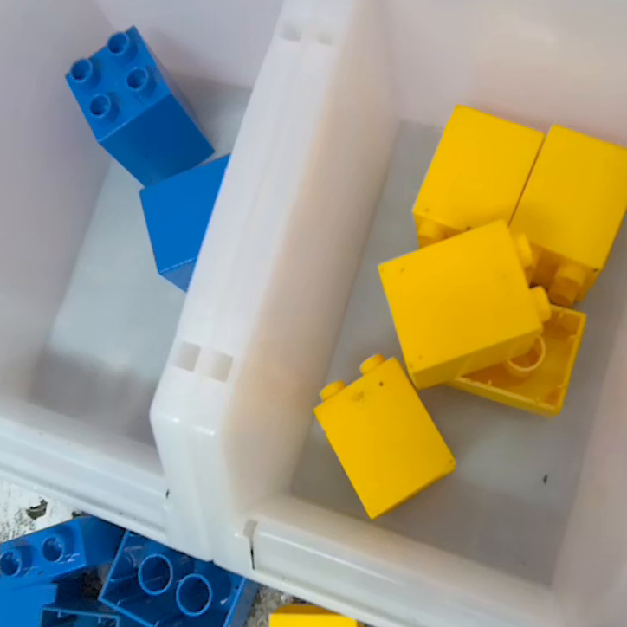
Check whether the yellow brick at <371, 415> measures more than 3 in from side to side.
No

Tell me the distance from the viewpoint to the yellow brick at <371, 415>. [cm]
19 cm

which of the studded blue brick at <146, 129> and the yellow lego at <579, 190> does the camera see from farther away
The studded blue brick

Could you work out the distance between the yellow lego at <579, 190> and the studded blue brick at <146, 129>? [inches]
6 in

